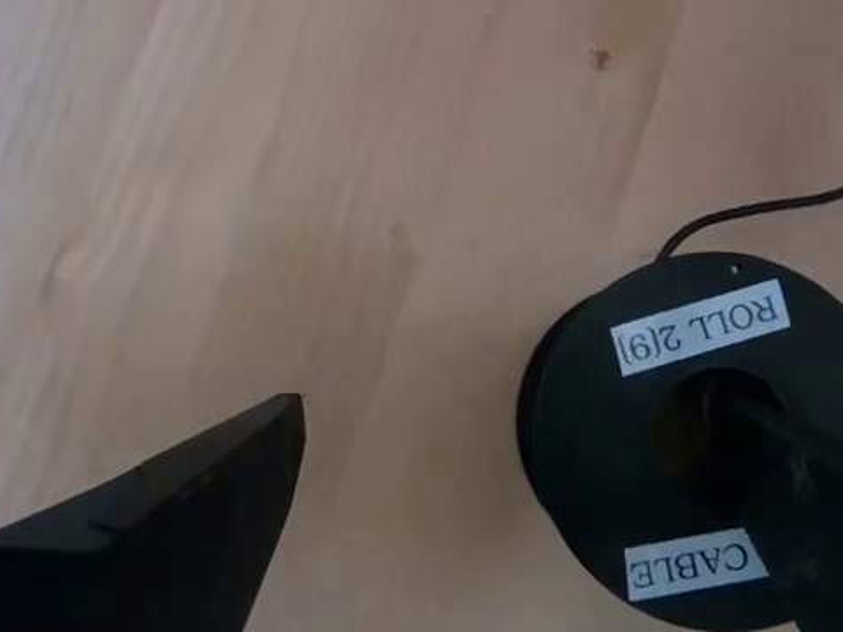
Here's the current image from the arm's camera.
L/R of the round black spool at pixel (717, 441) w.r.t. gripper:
Right.
